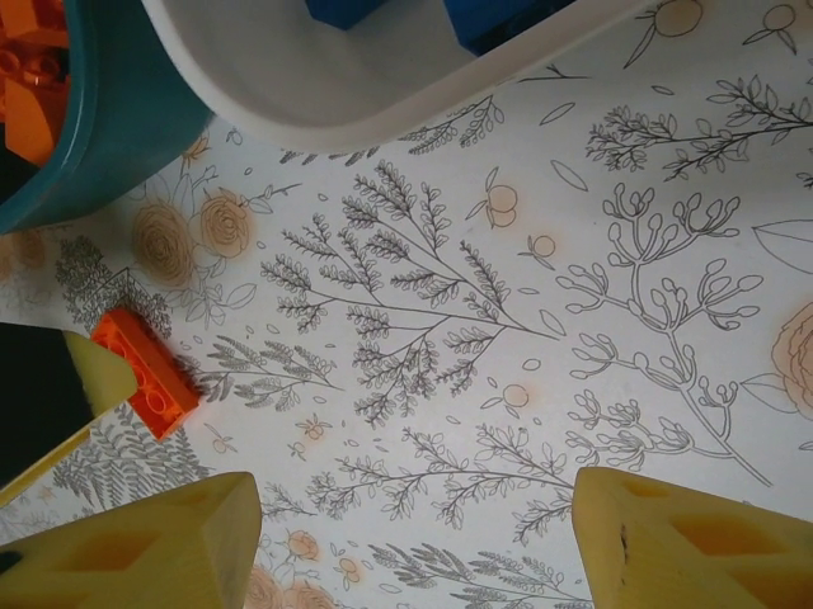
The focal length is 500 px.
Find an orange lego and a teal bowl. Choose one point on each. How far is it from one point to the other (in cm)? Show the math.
Orange lego: pixel (165, 399), depth ≈ 24.2 cm
Teal bowl: pixel (134, 114), depth ≈ 16.6 cm
Offset across the image ≈ 11.4 cm
Depth offset = 24.2 - 16.6 = 7.6 cm
Straight-line distance = √(offset across the image² + depth offset²) = √(11.4² + 7.6²) = 13.7 cm
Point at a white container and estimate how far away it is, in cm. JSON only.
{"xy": [300, 83], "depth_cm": 13.4}
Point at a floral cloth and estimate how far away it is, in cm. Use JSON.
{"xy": [524, 292], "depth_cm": 16.6}
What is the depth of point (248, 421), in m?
0.239
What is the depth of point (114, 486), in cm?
30.6
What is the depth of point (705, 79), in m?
0.130
